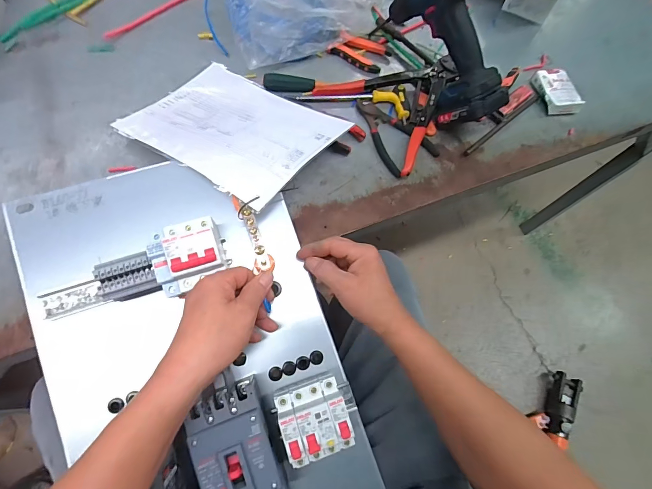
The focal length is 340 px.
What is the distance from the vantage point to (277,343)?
42.6 cm

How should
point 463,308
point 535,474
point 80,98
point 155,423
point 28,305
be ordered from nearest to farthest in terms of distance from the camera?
point 155,423 < point 535,474 < point 28,305 < point 80,98 < point 463,308

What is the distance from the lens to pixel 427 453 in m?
0.42

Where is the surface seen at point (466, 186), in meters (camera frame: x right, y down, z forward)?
(0.212, -0.088, 0.510)

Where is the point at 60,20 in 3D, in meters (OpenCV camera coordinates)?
(-0.478, -0.404, 0.610)

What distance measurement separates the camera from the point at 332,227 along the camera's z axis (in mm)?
474

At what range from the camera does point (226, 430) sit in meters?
0.34

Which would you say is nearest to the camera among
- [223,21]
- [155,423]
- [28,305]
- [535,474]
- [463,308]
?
[155,423]

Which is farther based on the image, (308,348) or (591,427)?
(591,427)

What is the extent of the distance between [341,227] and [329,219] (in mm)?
22

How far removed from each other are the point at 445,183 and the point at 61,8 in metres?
0.76

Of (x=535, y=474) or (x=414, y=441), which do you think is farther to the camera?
(x=414, y=441)

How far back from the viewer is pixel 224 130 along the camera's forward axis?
47.7cm

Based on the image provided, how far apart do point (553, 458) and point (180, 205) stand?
1.595 ft

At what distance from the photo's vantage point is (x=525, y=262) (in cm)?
115.0

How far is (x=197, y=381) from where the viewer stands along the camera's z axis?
10.70 inches

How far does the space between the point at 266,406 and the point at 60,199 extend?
358mm

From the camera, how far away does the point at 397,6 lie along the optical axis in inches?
21.01

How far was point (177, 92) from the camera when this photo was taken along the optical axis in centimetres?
56.2

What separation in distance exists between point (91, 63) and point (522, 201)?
130.6 centimetres

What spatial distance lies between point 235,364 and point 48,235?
0.28 metres

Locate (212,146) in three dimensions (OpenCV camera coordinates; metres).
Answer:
(-0.152, -0.130, 0.451)
